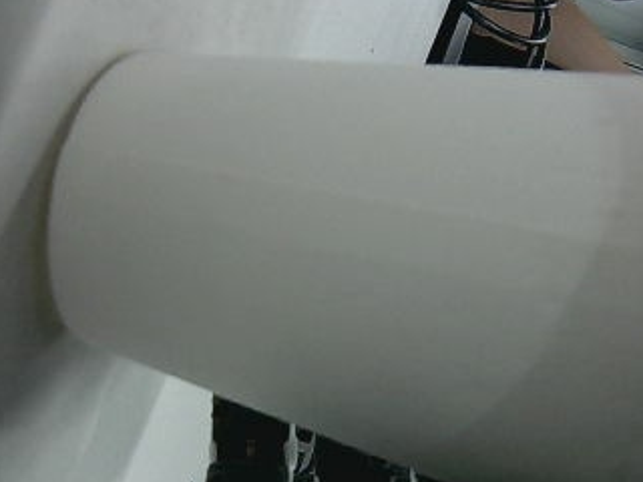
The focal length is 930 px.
Operator: Give me the depth of the spot at pixel x=324, y=37. Measure in centimetres.
Robot: Around 29.0cm.
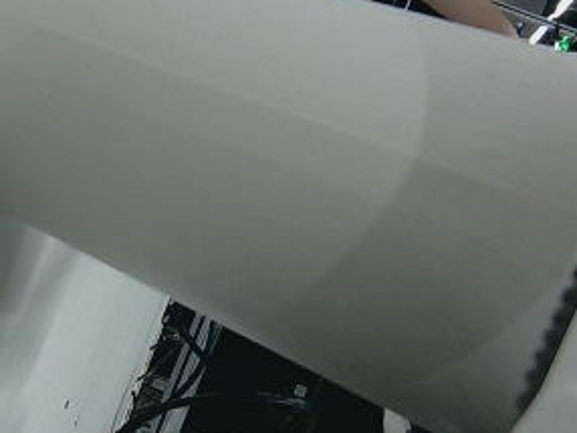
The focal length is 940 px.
Operator: Give me the depth of the spot at pixel x=71, y=395. Measure in centimetres.
Robot: Around 34.4cm.
